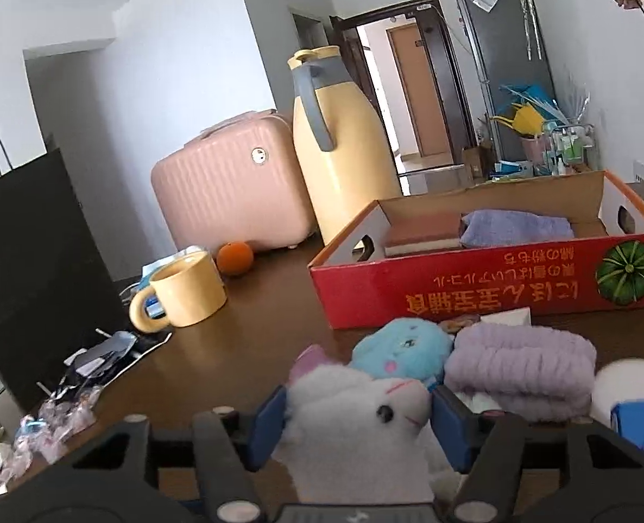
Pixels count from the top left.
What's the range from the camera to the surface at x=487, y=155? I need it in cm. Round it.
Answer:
367cm
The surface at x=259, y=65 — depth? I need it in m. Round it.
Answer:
2.71m
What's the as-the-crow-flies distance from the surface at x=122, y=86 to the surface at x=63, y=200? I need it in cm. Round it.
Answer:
338cm
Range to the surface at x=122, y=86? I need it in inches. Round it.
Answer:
125in
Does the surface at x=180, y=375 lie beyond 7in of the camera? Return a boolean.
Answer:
true
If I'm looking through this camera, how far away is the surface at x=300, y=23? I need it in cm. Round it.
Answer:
345cm
